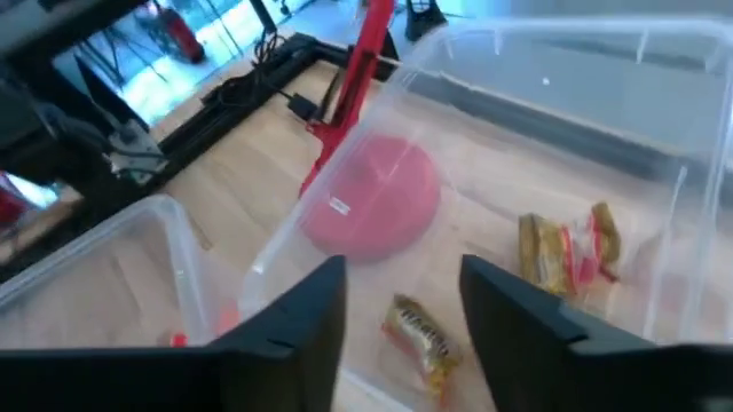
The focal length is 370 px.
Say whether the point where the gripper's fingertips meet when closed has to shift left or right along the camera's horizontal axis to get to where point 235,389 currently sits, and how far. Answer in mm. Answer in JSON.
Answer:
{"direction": "left", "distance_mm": 25}

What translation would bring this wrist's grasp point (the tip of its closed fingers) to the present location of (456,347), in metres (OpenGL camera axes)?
(0.052, -0.088, -0.170)

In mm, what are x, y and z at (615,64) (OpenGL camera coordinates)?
(166, 97, -252)

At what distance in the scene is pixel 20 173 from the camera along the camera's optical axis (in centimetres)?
40.7

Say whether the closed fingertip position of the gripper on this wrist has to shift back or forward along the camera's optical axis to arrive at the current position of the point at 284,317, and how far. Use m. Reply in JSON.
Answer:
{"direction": "back", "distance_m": 0.042}

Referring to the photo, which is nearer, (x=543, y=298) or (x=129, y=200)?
(x=543, y=298)

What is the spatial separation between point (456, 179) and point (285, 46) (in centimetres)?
41.8

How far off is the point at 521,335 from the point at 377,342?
24.8 centimetres

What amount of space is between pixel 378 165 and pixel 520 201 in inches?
5.60

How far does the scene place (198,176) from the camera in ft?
1.70

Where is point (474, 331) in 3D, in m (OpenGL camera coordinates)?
(0.026, -0.032, -0.093)

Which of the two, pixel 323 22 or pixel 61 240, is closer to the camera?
pixel 61 240

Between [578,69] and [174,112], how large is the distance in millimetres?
633

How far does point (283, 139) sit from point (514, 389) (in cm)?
48.0

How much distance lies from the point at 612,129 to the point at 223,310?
15.53 inches

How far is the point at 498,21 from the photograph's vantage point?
0.838ft

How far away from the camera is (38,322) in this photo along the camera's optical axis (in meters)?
0.44

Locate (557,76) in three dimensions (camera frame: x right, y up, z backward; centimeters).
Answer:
(13.8, 9.8, -27.8)

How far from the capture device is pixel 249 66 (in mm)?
639

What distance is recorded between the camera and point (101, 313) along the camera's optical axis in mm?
418

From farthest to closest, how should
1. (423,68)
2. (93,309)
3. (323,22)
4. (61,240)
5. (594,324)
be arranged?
1. (323,22)
2. (61,240)
3. (93,309)
4. (423,68)
5. (594,324)

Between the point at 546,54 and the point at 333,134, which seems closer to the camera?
the point at 546,54

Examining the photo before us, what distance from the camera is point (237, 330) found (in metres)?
0.06

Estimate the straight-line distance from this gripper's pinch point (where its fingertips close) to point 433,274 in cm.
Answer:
22.0

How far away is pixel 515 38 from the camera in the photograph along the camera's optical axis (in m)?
0.26

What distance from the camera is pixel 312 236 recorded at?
0.38 metres

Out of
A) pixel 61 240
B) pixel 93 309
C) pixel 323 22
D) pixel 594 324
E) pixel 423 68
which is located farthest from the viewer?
pixel 323 22
